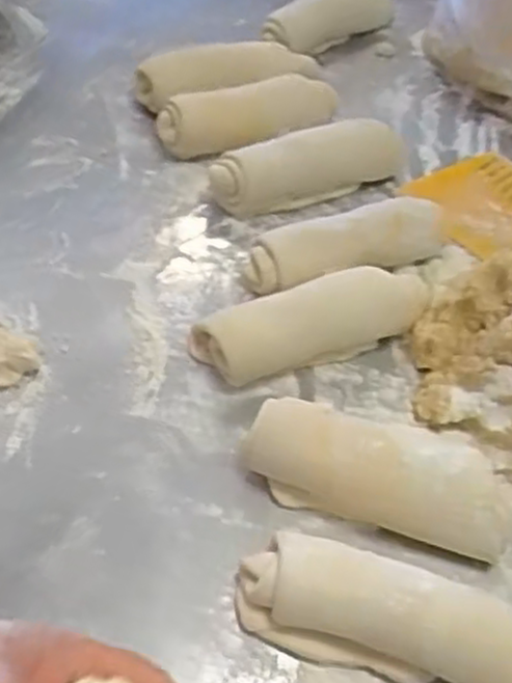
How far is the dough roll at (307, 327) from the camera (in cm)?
58.0
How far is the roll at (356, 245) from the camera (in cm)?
63.5
